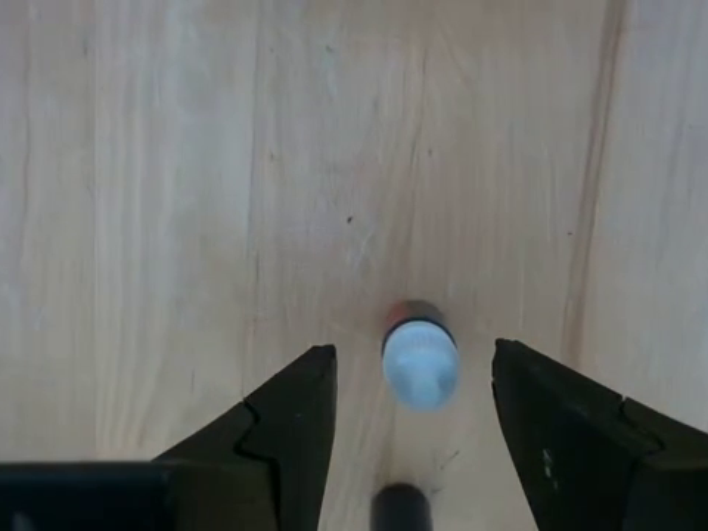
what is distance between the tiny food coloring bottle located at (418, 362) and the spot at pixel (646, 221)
About 8 centimeters.

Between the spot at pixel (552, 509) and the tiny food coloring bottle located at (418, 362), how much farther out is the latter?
About 3 centimeters.

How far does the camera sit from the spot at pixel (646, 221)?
About 13 centimeters.

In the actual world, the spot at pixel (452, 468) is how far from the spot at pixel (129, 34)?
About 16 centimeters.

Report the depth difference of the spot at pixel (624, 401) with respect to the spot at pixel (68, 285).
About -7 centimeters.

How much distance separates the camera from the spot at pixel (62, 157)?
About 14 centimeters.

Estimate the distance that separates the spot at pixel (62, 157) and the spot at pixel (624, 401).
About 15 centimeters.

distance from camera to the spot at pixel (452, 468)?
About 14 centimeters.

